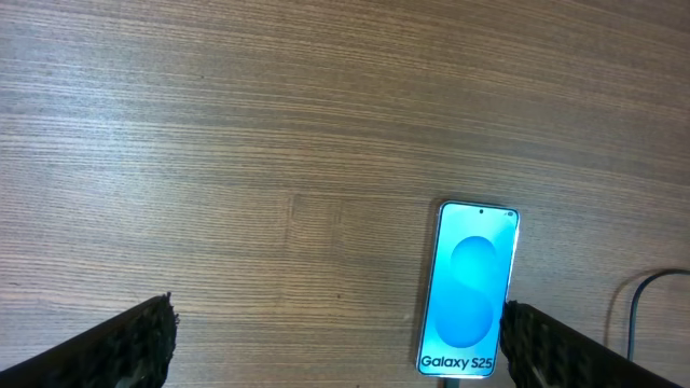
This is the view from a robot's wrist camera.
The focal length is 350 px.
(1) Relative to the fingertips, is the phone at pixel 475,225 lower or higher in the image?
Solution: The phone at pixel 475,225 is higher in the image.
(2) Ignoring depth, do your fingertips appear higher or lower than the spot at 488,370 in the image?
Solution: The fingertips are higher in the image.
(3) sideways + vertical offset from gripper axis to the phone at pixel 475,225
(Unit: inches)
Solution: The gripper should go 4.2in right and 3.0in down.
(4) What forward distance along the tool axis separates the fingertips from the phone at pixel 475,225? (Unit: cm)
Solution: Looks like 17.4cm.
